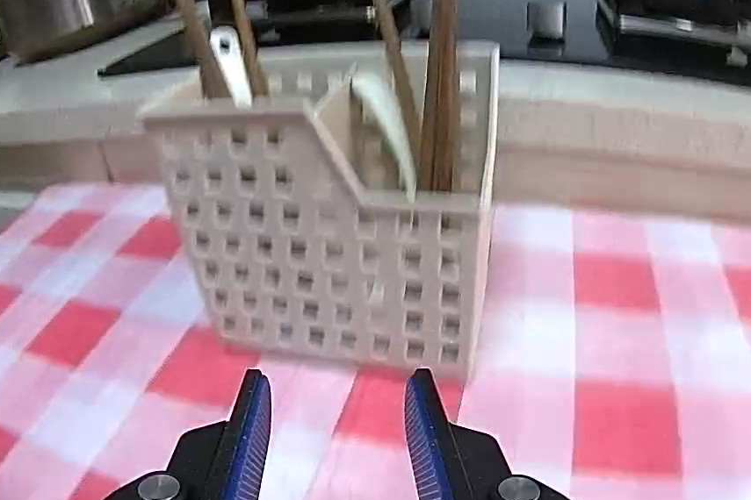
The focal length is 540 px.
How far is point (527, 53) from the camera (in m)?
0.385
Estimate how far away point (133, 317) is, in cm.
34.1
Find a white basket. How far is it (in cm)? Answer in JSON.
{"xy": [323, 256], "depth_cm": 23.7}
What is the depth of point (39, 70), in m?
0.676
